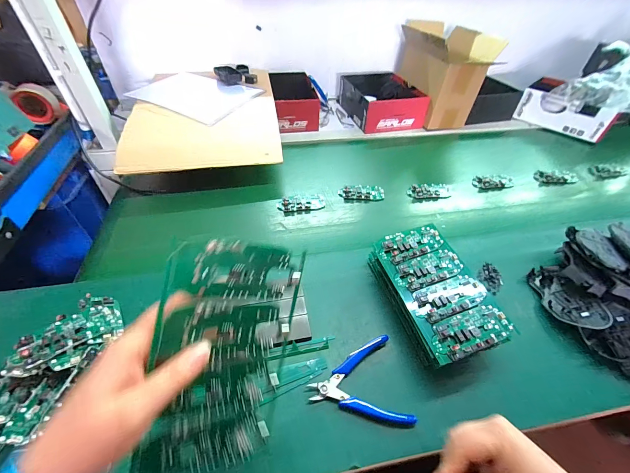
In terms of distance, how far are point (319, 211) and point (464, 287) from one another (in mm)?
310

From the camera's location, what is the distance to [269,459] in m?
0.314

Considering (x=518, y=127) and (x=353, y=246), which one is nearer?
(x=353, y=246)

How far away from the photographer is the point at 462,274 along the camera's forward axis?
0.405 meters

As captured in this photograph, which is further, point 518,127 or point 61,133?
point 518,127

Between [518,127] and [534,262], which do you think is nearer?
[534,262]

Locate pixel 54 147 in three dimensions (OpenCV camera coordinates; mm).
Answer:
(-576, -197, 638)

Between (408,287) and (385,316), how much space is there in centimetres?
6.4

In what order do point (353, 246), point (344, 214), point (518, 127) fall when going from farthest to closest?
point (518, 127)
point (344, 214)
point (353, 246)

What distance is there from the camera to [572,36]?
3.327 ft

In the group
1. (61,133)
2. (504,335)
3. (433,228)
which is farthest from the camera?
(61,133)

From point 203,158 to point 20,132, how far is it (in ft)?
1.168

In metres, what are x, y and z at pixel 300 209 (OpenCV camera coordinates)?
(-0.031, -0.057, 0.603)

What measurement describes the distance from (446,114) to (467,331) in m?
0.683

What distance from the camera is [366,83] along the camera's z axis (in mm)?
853

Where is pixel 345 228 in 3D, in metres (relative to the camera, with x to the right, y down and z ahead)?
(0.061, -0.016, 0.570)

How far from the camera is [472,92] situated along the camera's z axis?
2.528 ft

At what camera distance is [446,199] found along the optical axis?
2.107 ft

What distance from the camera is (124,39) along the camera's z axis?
811mm

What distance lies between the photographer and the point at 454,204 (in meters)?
0.635

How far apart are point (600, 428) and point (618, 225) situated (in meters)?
0.868

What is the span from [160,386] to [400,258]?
34.0 cm

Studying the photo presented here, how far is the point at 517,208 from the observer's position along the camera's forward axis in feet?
2.075
